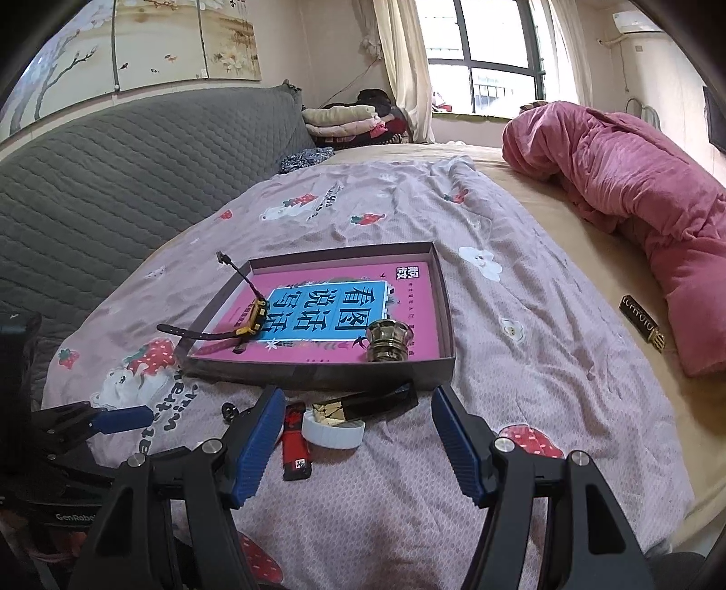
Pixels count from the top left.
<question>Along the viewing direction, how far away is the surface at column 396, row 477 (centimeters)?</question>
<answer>18.2 centimeters</answer>
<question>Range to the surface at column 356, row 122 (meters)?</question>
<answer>1.558 meters</answer>
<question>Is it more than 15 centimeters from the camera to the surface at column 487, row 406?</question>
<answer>yes</answer>
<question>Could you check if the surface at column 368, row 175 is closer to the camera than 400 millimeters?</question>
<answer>no</answer>
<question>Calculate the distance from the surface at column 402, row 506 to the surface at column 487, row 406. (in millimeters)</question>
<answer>103 millimeters</answer>
